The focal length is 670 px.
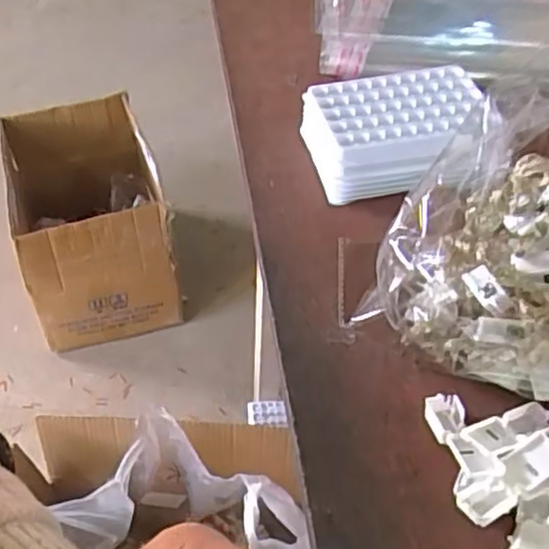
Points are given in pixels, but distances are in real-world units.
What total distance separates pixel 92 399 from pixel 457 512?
0.976 meters

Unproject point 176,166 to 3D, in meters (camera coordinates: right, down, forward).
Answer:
(-0.290, -0.311, 1.906)

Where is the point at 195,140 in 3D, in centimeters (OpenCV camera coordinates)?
(-23.8, -39.1, 193.5)

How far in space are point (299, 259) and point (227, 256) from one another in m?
0.958

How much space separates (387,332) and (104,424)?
1.724 ft

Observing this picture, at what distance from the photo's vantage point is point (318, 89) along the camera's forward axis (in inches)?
21.55

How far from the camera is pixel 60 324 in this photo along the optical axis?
47.55 inches

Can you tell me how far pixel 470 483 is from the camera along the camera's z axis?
353 millimetres

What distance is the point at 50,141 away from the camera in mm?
1366

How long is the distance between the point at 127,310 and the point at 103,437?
42.1cm

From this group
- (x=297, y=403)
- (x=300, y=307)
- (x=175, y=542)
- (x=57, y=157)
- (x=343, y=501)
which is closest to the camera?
(x=175, y=542)

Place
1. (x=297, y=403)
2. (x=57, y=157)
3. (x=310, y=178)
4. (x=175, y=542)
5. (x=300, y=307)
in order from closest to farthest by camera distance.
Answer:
(x=175, y=542)
(x=297, y=403)
(x=300, y=307)
(x=310, y=178)
(x=57, y=157)

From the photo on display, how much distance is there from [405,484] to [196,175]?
1.570 meters

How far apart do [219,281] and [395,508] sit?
1052 mm

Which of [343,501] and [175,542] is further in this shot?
[343,501]

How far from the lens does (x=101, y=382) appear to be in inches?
48.51

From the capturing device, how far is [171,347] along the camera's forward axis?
1279 millimetres

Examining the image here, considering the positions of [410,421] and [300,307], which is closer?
[410,421]

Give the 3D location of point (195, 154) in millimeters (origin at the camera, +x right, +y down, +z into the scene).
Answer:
(-237, -347, 1919)

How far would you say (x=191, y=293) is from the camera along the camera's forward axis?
4.608 ft

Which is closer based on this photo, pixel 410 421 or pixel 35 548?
pixel 35 548

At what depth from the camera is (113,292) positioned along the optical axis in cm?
117.1

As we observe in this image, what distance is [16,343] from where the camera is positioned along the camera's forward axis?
1.302 m
